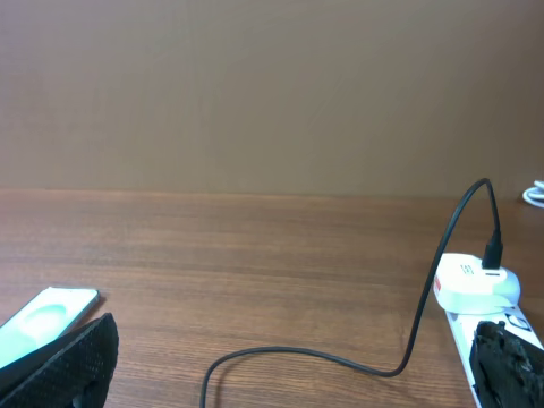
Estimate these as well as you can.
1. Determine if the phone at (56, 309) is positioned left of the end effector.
yes
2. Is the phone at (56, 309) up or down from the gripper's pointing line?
down
